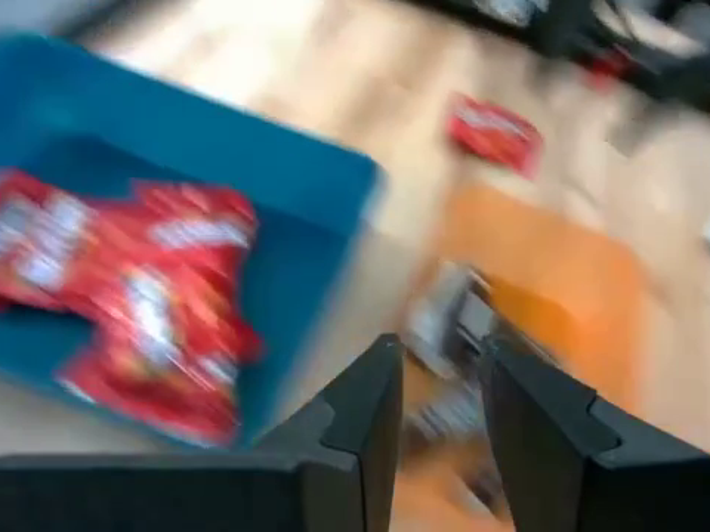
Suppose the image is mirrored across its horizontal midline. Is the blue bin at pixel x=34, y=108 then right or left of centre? Left.
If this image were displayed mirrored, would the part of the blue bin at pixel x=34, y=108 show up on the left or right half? Right.
